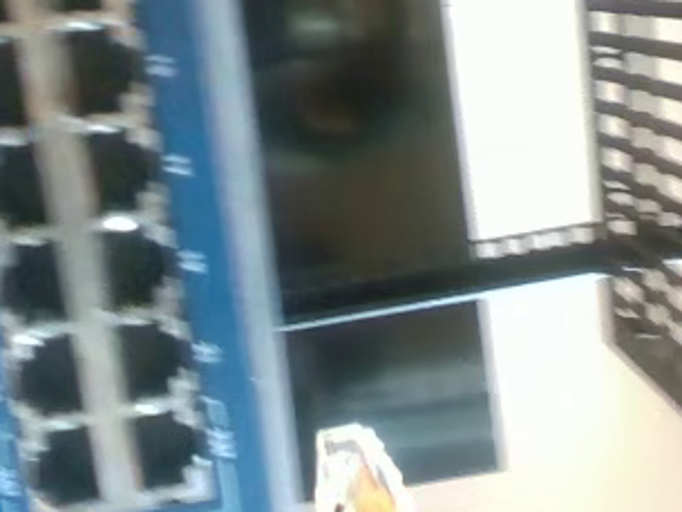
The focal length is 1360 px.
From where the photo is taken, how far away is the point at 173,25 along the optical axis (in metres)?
0.19

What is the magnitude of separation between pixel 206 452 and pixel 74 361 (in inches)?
0.92

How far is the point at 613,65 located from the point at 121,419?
15.71 inches

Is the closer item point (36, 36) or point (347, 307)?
point (36, 36)

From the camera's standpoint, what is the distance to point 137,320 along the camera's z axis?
0.20m

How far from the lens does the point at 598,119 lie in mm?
596

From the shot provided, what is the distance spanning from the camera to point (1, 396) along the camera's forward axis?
0.20m

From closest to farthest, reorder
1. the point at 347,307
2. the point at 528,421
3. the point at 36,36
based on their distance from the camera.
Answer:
the point at 36,36
the point at 347,307
the point at 528,421

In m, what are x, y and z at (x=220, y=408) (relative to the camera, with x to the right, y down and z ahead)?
(-0.018, 0.022, 0.199)

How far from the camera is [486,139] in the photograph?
74.35 inches

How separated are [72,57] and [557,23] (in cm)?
171.6

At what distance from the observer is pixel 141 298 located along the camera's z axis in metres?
0.19

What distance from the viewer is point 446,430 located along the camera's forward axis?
3.00 m

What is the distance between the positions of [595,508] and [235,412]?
10.974 ft

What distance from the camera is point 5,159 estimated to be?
0.617 feet

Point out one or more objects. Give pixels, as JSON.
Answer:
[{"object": "plug", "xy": [358, 475]}]

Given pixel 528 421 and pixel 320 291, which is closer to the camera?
pixel 320 291

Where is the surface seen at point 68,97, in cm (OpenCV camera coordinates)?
(-3.7, -2.1, 18.7)
